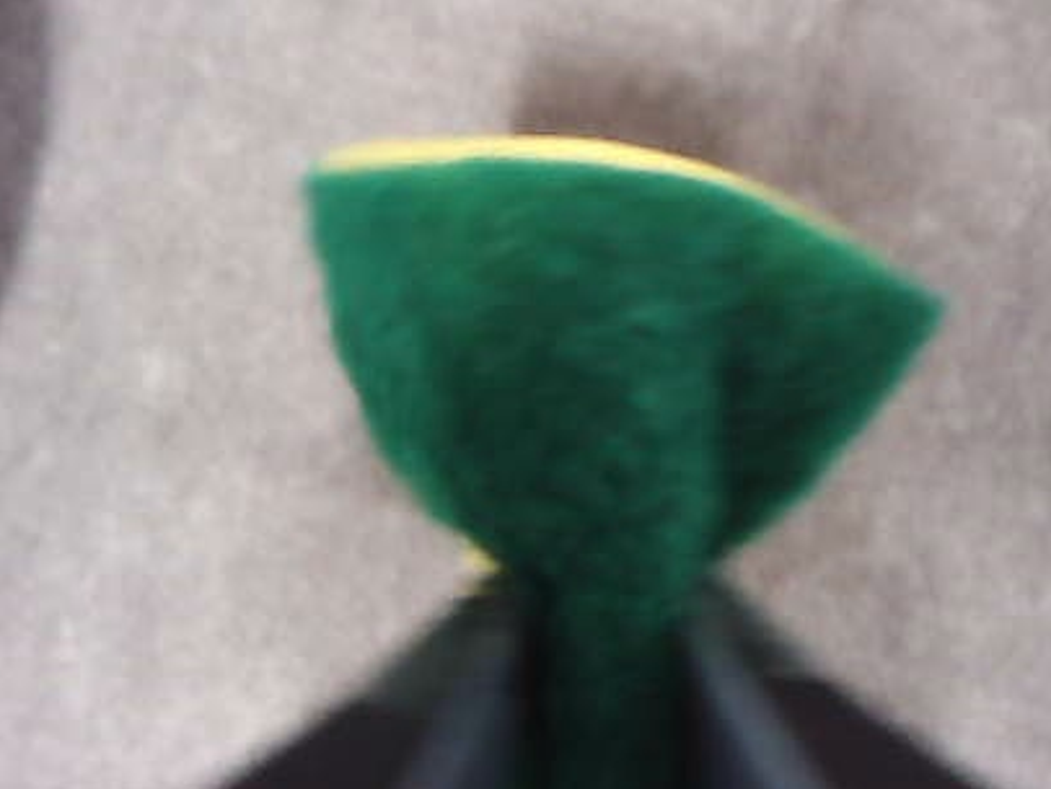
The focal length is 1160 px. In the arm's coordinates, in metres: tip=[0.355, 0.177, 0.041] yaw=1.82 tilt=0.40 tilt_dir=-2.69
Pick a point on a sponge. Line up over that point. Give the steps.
Sponge: pixel (604, 368)
Where the gripper would land: (614, 551)
Error right in the picture ≈ 0.002 m
Error up in the picture ≈ 0.025 m
Picture right, in the arm's axes = (cos(yaw), sin(yaw)) = (cos(1.82), sin(1.82)) = (-0.247, 0.969)
Picture up, in the arm's axes = (-sin(yaw), cos(yaw)) = (-0.969, -0.247)
Move = error right × picture right + error up × picture up = 0.002 × (-0.247, 0.969) + 0.025 × (-0.969, -0.247) = (-0.025, -0.004) m
New position = tip + move = (0.355, 0.177) + (-0.025, -0.004) = (0.330, 0.173) m
Length of the move = √((-0.025)² + (-0.004)²) = 0.025 m
Lined up before moving (within 0.02 m)? 0.025 ≥ 0.02, so no
